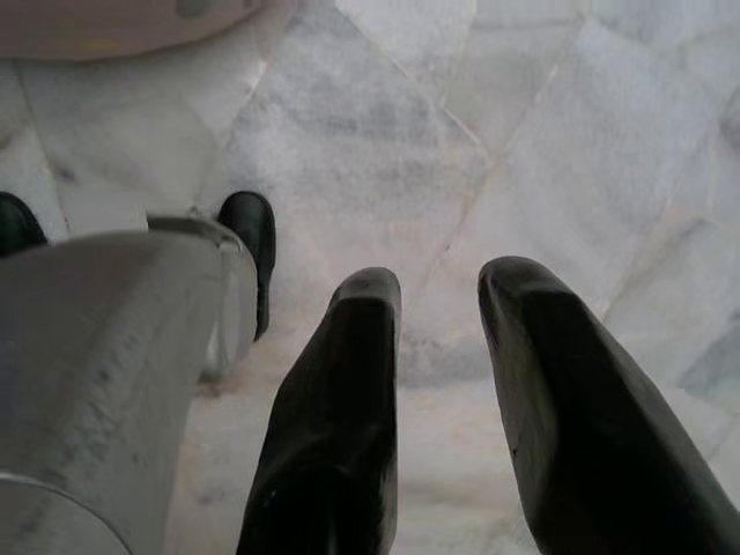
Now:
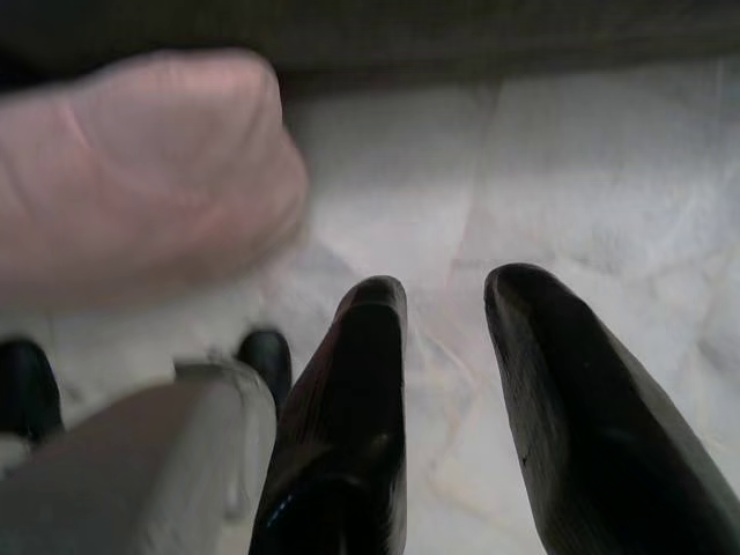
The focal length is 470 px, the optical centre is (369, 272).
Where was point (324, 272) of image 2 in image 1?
[329, 33]
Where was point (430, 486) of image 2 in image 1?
[442, 265]
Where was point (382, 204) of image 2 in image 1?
out of view
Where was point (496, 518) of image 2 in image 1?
hidden
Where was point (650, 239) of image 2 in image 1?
out of view
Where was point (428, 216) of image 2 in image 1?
out of view
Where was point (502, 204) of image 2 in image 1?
out of view
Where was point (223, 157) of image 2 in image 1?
out of view
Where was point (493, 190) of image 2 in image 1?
out of view
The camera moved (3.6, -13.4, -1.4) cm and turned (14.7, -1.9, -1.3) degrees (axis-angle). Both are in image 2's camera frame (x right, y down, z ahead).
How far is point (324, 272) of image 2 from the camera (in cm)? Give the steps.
Match in image 1: (329, 33)
Lens distortion: small
With the camera's turn undone = (329, 33) rotated by (-14.7, 1.9, 1.3) degrees = (351, 170)
Disparity in y = 170 - 272 = -102 px
Pixels from centre = 170 - 272 = -102 px
Depth = (focal length · move down - pixels from centre · move ahead) / disparity = (470 · (-13.4) - (-102) · (-1.4)) / (-102) = (-6298 - 142.8) / (-102) = -6440.8 / (-102) = 63.1 cm
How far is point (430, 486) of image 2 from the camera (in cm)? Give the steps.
Match in image 1: (442, 265)
Lens distortion: small
With the camera's turn undone = (442, 265) rotated by (-14.7, 1.9, 1.3) degrees = (459, 390)
Disparity in y = 390 - 486 = -96 px
Pixels from centre = 390 - 272 = 118 px
Depth = (focal length · move down - pixels from centre · move ahead) / disparity = (470 · (-13.4) - 118 · (-1.4)) / (-96) = (-6298 - (-165.2)) / (-96) = -6132.8 / (-96) = 63.9 cm
